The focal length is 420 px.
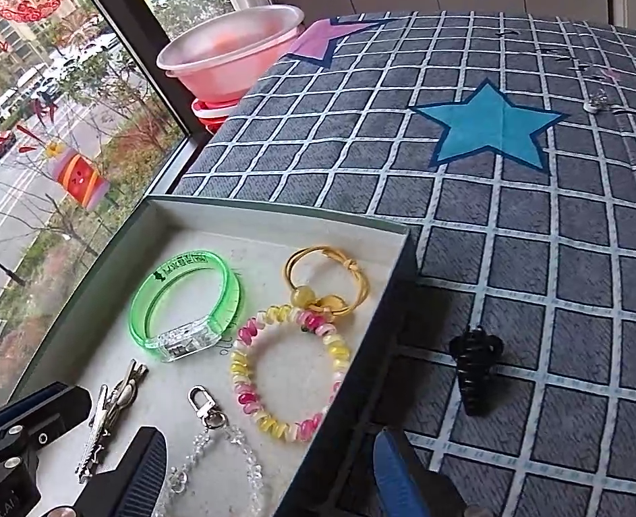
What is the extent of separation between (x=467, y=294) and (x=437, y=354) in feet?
0.13

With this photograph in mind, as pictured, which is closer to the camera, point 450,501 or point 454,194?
point 450,501

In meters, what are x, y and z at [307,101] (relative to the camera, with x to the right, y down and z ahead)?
(-0.007, -0.158, 0.395)

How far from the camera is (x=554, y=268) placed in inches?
8.04

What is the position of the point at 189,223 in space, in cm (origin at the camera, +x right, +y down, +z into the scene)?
(-9.7, -2.9, 30.5)

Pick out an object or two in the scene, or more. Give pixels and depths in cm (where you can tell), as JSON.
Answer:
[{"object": "clear bead chain", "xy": [212, 498]}, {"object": "counter", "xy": [583, 248], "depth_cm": 20.6}]

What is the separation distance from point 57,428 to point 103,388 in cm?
7.2

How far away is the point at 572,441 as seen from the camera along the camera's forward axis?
14.8cm

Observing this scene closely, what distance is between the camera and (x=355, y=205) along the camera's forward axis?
27.9 centimetres

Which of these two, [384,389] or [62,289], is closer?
[384,389]

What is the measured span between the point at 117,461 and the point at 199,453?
0.194 ft

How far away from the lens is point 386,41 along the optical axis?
1.465ft

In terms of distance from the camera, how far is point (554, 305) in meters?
0.19

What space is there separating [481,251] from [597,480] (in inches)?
5.40

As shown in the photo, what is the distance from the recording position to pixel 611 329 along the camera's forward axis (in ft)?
0.56

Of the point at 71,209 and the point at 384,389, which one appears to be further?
the point at 71,209

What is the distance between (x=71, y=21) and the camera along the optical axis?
2.720 feet

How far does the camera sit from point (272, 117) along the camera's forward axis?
0.39 metres
